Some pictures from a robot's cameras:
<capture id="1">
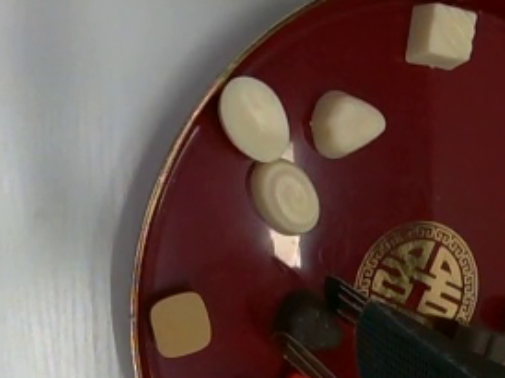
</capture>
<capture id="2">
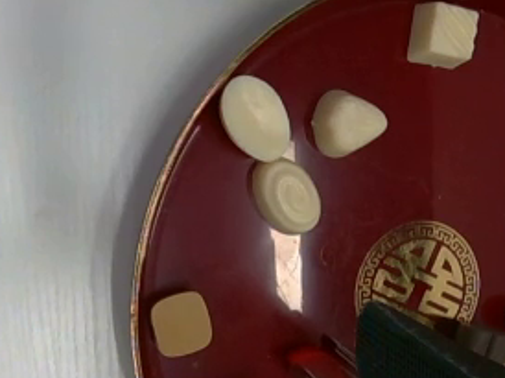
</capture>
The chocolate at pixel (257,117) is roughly 0.039 m across.
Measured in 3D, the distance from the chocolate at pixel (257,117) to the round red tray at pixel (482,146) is 0.127 m.
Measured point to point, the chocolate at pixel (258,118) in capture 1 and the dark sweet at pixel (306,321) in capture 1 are 0.094 m apart.
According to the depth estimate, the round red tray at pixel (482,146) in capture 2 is 0.356 m from the camera.
